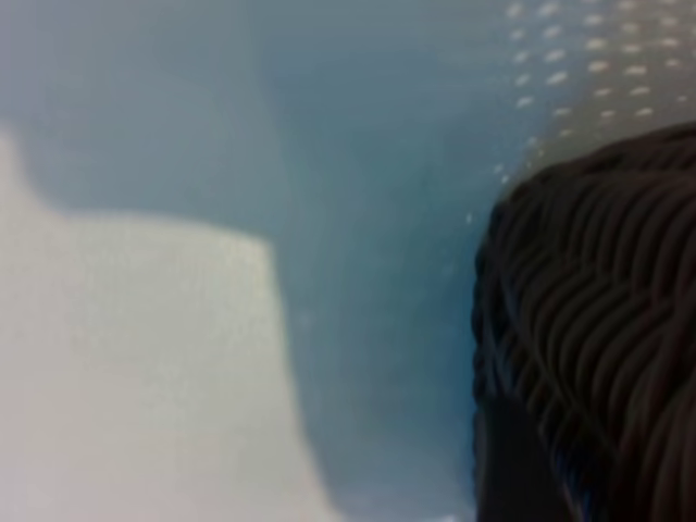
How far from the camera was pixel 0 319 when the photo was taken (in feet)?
0.36
